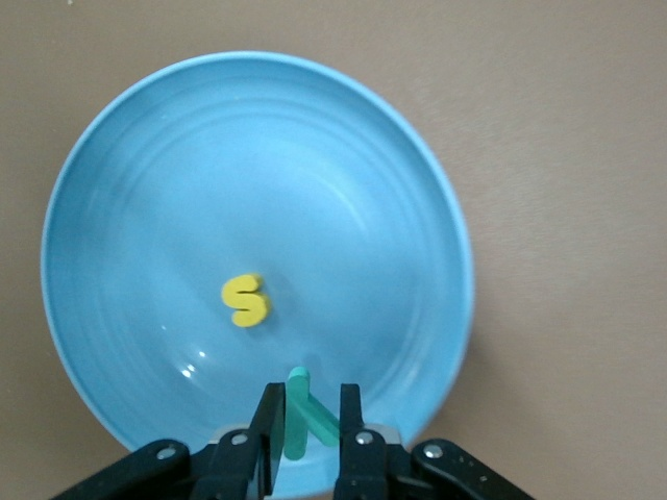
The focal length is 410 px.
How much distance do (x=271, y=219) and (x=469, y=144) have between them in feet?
0.313

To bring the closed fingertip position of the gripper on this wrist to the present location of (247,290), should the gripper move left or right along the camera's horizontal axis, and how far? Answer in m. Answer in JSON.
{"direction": "left", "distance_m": 0.032}

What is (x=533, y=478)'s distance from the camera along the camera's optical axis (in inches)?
7.41

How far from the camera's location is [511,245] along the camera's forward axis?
178 millimetres

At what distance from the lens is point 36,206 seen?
0.218m

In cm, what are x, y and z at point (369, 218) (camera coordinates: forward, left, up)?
(18.2, -1.5, 1.6)

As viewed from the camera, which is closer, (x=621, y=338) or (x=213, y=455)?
(x=213, y=455)

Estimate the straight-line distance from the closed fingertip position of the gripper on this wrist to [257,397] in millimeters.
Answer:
46

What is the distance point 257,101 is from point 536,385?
180mm

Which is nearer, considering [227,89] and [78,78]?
[227,89]

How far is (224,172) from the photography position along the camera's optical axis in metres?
0.191

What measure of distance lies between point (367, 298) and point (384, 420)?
55mm

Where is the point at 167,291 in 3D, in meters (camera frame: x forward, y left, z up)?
(0.202, 0.085, -0.018)

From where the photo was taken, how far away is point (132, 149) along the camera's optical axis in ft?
0.617

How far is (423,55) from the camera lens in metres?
0.176

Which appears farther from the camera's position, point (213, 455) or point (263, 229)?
point (263, 229)

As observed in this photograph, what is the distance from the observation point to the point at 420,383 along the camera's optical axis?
0.174 m

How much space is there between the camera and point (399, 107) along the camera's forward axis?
18.0 centimetres

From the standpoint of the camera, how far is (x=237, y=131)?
7.31 inches

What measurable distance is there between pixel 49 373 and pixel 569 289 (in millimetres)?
277

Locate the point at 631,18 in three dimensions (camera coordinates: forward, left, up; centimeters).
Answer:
(16.1, -11.8, 9.5)

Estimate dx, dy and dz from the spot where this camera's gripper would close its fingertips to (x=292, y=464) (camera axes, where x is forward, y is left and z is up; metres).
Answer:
(0.026, 0.011, -0.037)

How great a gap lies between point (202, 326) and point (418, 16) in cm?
17.5

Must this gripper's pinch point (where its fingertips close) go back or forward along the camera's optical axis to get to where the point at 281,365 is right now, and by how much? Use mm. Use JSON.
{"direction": "forward", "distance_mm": 32}

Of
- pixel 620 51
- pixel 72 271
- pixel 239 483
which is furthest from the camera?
pixel 72 271

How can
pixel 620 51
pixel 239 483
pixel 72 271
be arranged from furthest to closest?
pixel 72 271 → pixel 620 51 → pixel 239 483
